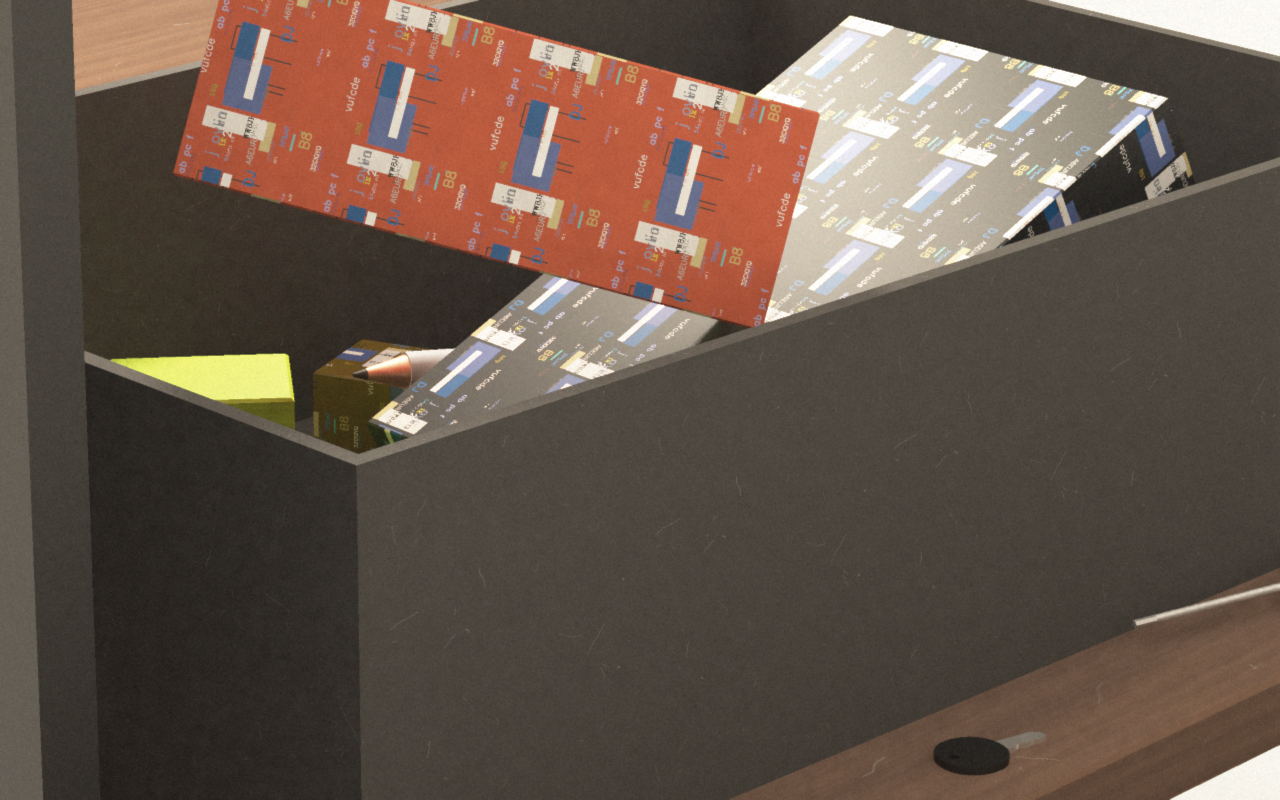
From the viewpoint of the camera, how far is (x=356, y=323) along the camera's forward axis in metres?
1.964

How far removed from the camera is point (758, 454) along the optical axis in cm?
156.5

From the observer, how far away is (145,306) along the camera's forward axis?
6.151 ft

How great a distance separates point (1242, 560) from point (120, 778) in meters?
0.480

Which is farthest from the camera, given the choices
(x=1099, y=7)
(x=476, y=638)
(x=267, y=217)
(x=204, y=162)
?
(x=1099, y=7)

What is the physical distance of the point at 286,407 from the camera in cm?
176.6

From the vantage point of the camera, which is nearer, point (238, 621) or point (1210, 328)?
point (238, 621)

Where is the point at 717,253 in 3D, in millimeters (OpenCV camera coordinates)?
(28, -52, 1616)

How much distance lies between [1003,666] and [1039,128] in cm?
23.7

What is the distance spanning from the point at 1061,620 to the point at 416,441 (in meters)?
0.359

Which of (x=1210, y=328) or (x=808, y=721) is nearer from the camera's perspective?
(x=808, y=721)

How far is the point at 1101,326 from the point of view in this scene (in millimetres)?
1687

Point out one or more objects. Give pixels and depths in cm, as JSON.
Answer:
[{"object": "key", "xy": [981, 753], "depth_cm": 163.0}]

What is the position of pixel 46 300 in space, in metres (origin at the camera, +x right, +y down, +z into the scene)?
(-0.156, -0.026, 1.196)

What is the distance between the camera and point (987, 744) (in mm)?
1638

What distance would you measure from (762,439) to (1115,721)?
0.645 feet

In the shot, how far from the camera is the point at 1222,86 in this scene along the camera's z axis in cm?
190.9

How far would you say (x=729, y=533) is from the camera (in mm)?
1564
